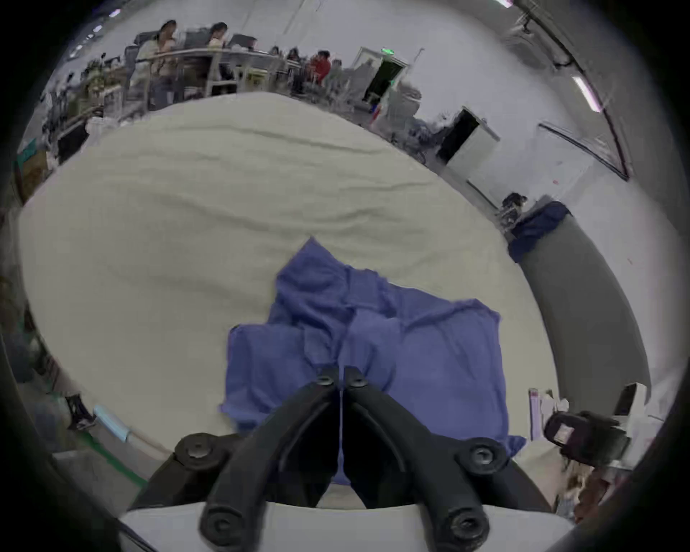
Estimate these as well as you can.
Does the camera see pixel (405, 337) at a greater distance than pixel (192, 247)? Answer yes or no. Yes
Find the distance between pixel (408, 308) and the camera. 33.1cm
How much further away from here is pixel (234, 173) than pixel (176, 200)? 8.8cm
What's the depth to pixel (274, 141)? 43.8cm
